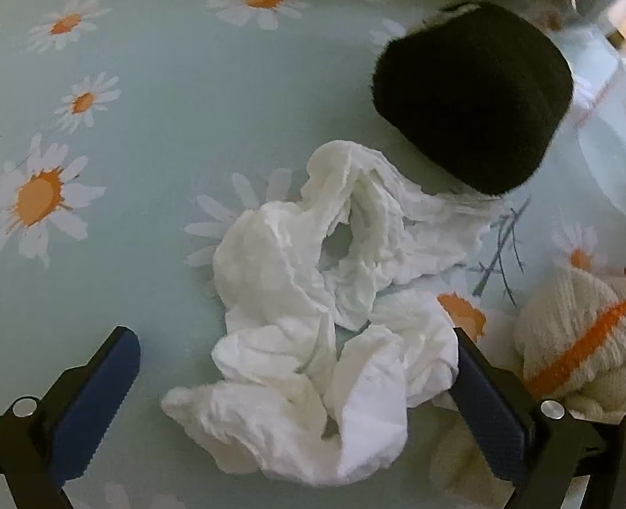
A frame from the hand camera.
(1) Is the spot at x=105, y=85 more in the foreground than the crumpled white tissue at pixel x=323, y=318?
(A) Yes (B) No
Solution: B
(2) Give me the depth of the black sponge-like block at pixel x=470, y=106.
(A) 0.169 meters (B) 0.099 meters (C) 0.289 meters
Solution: B
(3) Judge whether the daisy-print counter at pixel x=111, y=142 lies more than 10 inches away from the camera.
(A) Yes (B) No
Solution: B
